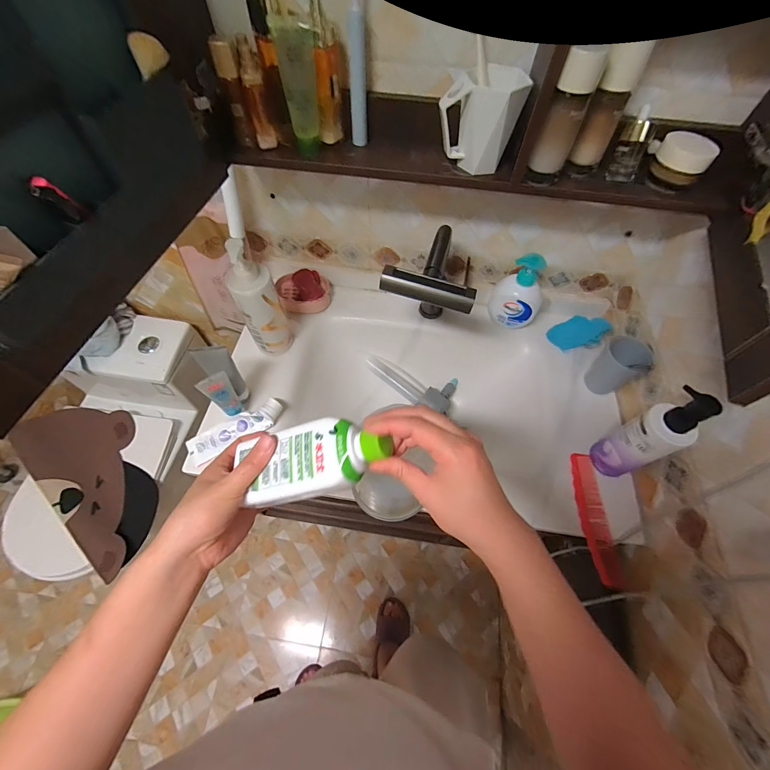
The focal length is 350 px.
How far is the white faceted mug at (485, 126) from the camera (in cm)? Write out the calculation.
Endpoints: (508, 65), (462, 171)
Actual size ≈ 15.9 cm
Size in pixels = √((508 - 462)² + (171 - 65)²) = 116 px
Distance = focal length × actual size / size in pixels = 350 × 15.9 / 116 = 48.0 cm
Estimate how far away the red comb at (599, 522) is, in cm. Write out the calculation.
Endpoints: (575, 453), (613, 590)
Actual size ≈ 24.1 cm
Size in pixels = √((613 - 575)² + (590 - 453)²) = 142 px
Distance = focal length × actual size / size in pixels = 350 × 24.1 / 142 = 59.4 cm
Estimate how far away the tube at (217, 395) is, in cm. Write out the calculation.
Endpoints: (210, 375), (233, 416)
Actual size ≈ 8.1 cm
Size in pixels = √((233 - 210)² + (416 - 375)²) = 47 px
Distance = focal length × actual size / size in pixels = 350 × 8.1 / 47 = 60.3 cm
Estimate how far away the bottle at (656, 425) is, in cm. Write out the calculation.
Endpoints: (597, 471), (716, 398)
Actual size ≈ 22.0 cm
Size in pixels = √((716 - 597)² + (471 - 398)²) = 140 px
Distance = focal length × actual size / size in pixels = 350 × 22.0 / 140 = 55.0 cm
